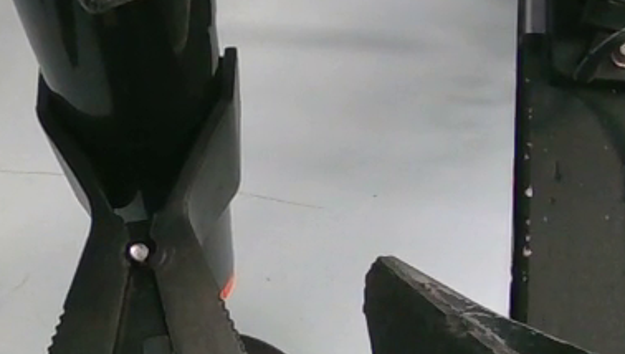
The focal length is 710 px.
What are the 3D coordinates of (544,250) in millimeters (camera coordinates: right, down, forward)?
(109, 36, 374)

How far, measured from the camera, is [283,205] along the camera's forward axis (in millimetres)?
384

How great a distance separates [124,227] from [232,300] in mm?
212

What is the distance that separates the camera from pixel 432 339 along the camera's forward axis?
0.118 metres

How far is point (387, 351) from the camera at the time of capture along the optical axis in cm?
14.0

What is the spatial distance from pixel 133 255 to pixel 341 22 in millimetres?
314

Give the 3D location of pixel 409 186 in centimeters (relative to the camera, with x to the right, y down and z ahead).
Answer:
(4.8, 0.5, 39.1)

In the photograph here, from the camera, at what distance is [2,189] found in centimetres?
38.5

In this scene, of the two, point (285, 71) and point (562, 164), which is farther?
point (285, 71)

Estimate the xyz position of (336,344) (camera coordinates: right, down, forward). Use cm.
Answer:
(1.0, 8.1, 35.2)

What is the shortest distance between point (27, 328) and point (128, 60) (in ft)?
0.893

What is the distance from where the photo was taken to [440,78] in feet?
1.382

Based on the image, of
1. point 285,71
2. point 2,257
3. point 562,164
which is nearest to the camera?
point 2,257

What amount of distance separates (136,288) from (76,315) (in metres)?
0.013

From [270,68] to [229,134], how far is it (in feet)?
0.871

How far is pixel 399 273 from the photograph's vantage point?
13.6cm

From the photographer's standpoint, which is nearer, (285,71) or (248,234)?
(248,234)

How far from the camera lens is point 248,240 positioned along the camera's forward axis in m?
0.375

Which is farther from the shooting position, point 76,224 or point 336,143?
point 336,143

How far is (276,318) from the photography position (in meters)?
0.357

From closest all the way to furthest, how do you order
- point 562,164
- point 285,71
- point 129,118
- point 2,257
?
point 129,118, point 2,257, point 562,164, point 285,71

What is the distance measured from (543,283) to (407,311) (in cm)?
25.6

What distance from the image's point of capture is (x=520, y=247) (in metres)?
0.377
